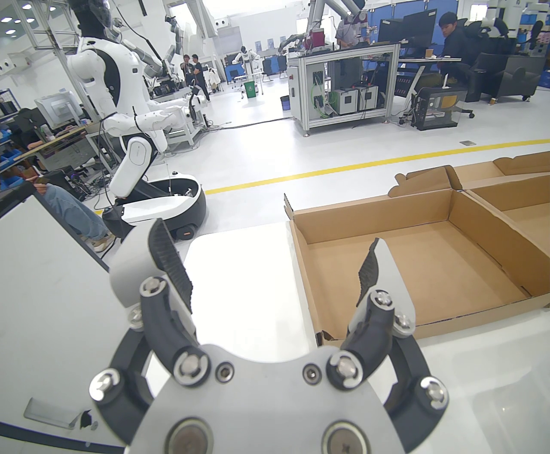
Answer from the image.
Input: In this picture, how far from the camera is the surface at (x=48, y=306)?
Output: 0.36 m
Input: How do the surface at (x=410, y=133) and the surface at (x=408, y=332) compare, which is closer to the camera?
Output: the surface at (x=408, y=332)
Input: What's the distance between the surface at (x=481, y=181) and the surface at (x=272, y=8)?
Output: 6.43 m
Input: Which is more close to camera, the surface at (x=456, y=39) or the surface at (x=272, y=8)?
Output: the surface at (x=456, y=39)
